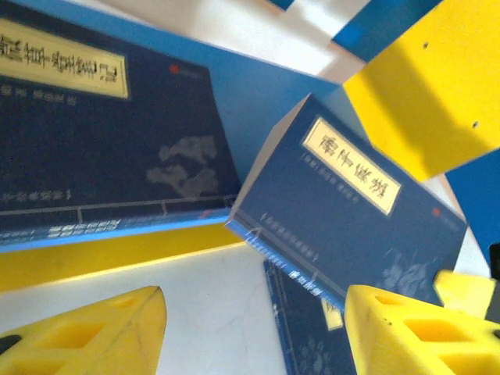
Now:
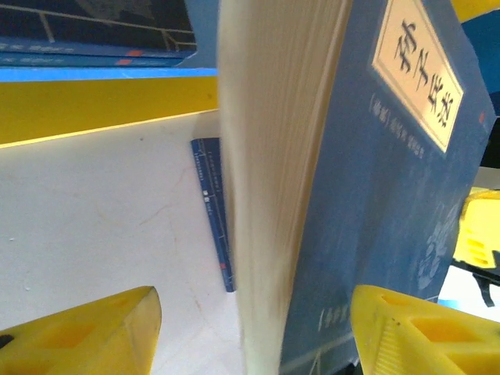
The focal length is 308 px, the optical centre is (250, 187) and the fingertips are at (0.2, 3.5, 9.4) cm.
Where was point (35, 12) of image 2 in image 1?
[160, 203]
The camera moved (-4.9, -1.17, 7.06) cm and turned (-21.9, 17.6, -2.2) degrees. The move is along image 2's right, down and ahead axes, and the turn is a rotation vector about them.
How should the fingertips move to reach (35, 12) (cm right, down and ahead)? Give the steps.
Match in image 1: (160, 203)
Lens distortion: small
Without the rotation = (160, 203) rotated by (21.9, -17.6, 2.2) degrees = (34, 66)
Disparity in y = 66 - 12 = 54 px
Pixels from centre = 66 - 187 = -121 px
Depth = (focal length * move down - pixels from centre * move ahead) / disparity = (308 * (-1.17) - (-121) * 7.06) / 54 = (-360.36 - (-854.26)) / 54 = 493.9 / 54 = 9.1 cm
Right of the camera = (x - centre x) * depth / focal length = (35 - 250) * 9.1 / 308 = -6.4 cm
Down from the camera = (y - centre y) * depth / focal length = (12 - 187) * 9.1 / 308 = -5.2 cm
Offset = (right, down, depth) - fingertips = (-6.4, -5.2, 9.1) - (0.2, 3.5, 9.4) = (-6.6, -8.7, -0.3) cm
Between the fingers? no
